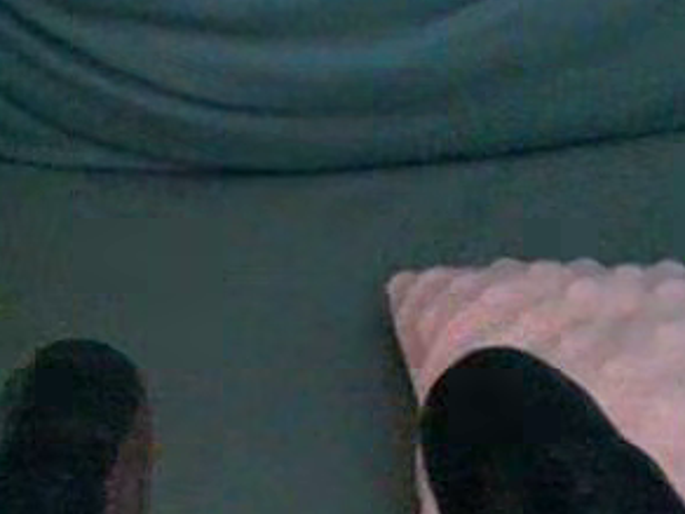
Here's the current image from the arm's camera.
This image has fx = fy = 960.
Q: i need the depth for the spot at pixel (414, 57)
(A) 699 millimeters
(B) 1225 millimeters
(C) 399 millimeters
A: C
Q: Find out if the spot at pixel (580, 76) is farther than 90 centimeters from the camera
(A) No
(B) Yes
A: A
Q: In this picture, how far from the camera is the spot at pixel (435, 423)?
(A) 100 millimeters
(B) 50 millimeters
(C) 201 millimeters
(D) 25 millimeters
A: A
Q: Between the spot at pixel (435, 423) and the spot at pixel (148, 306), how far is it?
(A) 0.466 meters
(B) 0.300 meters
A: B
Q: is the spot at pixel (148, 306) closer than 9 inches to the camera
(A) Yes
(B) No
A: B
